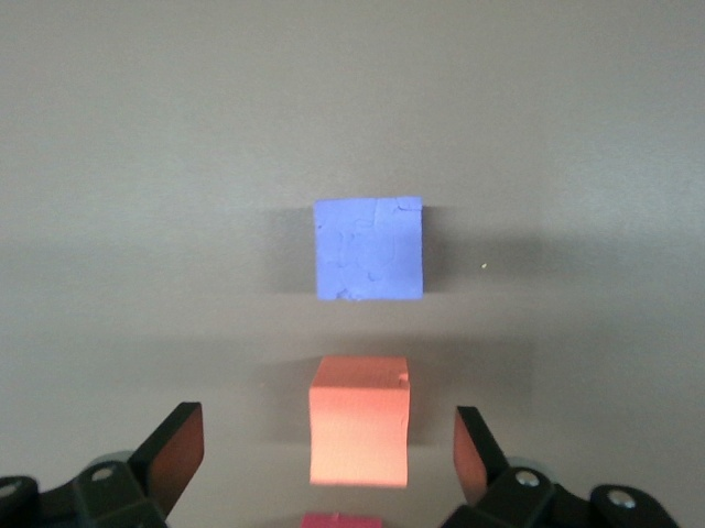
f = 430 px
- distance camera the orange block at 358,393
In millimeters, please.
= 254
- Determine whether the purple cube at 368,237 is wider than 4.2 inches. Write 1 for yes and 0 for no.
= 0
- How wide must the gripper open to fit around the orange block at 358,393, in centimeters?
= 5.8
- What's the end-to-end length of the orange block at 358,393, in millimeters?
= 82
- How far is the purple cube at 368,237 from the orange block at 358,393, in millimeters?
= 93
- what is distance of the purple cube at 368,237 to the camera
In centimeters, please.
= 24.4
